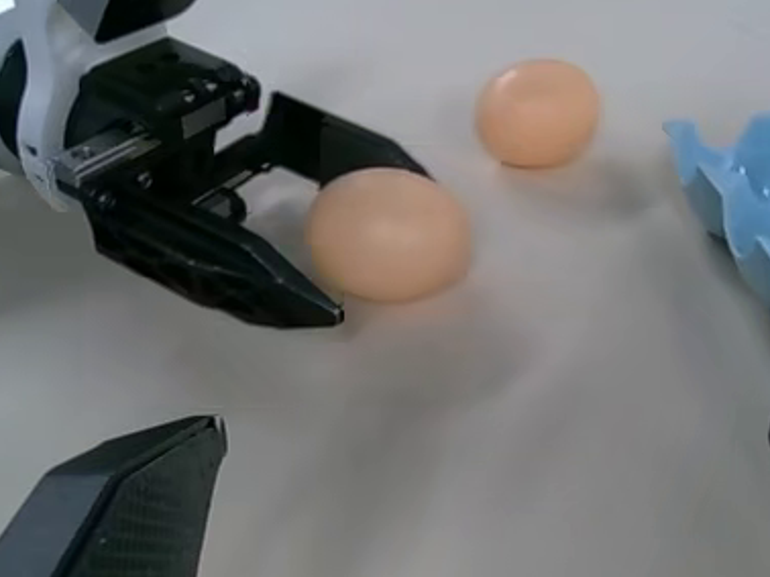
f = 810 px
The egg seen at (386, 227): how wide? Round it.
approximately 2 in
